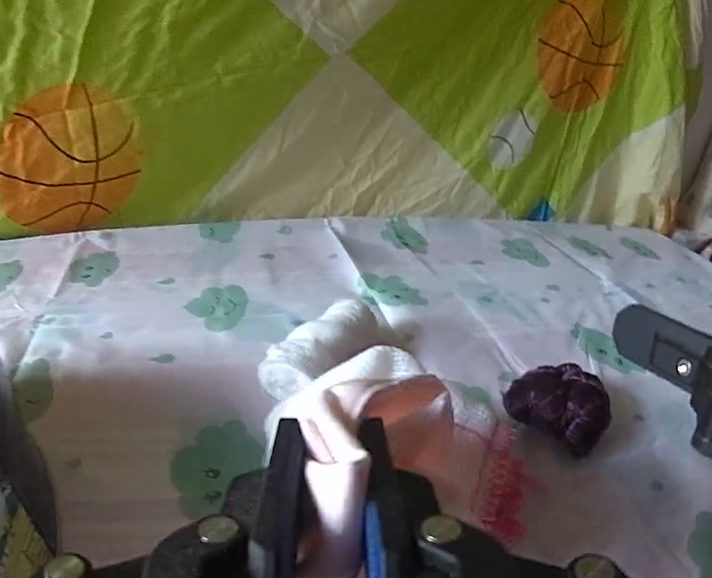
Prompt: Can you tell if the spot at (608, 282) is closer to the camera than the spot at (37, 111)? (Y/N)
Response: N.

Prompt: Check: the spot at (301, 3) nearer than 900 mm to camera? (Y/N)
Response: Y.

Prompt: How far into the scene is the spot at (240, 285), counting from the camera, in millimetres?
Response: 367 mm.

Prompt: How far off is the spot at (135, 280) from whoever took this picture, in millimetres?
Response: 360 mm.

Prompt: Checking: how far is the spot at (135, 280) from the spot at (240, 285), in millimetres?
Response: 85 mm.

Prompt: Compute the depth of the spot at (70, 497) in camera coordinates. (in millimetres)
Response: 175 mm.

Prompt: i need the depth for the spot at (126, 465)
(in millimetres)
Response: 198 mm.

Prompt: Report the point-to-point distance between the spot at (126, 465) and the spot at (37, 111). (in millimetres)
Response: 321 mm.

